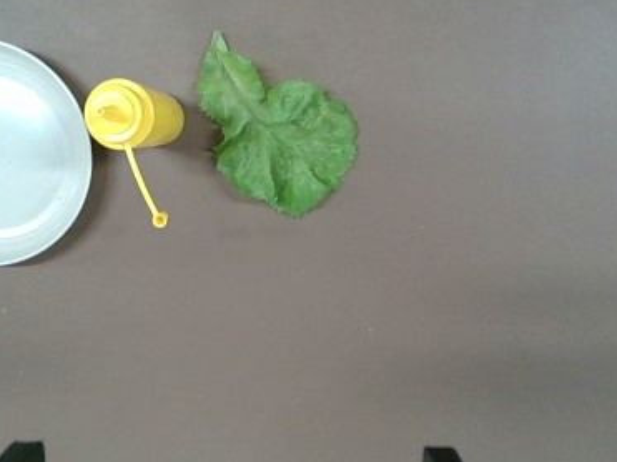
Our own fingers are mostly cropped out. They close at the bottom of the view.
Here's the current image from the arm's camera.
(1) Within 0.05 m, is the end effector aimed at the green lettuce leaf at column 286, row 148?
Solution: No.
(2) quick check: the yellow squeeze bottle at column 132, row 115 left or right of the tool tip
Solution: Left.
(3) How should the TCP move vertically in its camera image, up or down, to point straight at the yellow squeeze bottle at column 132, row 115?
Solution: Up.
